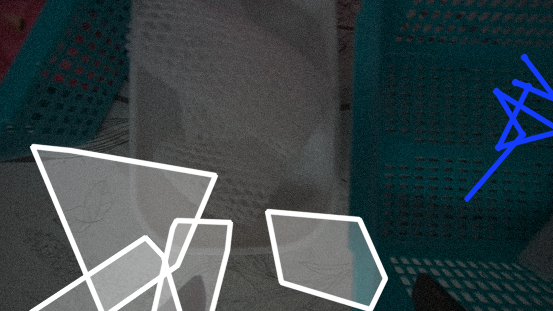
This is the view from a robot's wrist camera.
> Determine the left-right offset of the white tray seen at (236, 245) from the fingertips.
left 5.7 centimeters
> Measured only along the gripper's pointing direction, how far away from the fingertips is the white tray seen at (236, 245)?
6.5 centimeters
